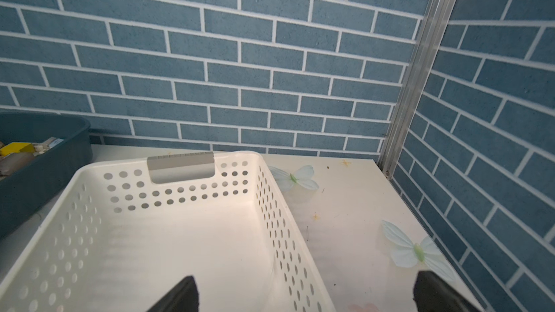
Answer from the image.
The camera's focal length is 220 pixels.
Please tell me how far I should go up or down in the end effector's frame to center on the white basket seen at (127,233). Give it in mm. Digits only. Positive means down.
131
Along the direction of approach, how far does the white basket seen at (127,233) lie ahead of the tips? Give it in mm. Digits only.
156
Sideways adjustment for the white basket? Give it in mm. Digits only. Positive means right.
-233
